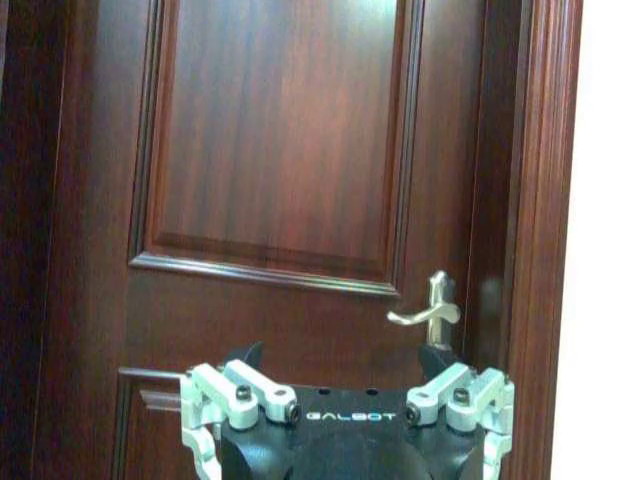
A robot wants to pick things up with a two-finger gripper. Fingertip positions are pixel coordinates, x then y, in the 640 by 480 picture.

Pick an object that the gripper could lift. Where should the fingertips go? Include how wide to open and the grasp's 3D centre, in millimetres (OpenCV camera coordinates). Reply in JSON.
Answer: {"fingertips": [[417, 298], [417, 326]], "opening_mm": 34, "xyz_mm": [152, 85, 533]}

